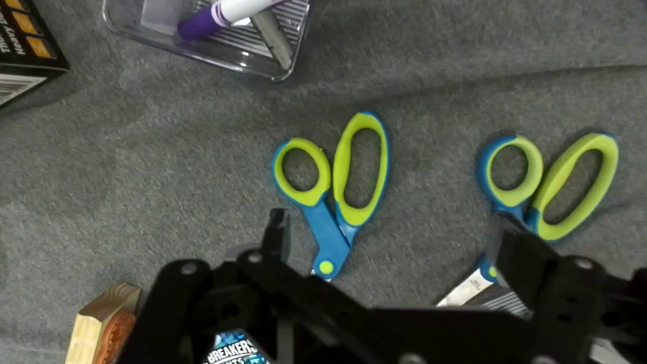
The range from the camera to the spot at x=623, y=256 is 0.269 meters.
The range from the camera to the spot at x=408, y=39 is 0.248 meters.
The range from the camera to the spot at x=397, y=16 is 0.246 meters.
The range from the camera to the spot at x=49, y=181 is 0.280 meters.
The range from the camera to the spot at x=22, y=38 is 0.231 meters.
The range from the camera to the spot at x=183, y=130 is 0.269 meters.
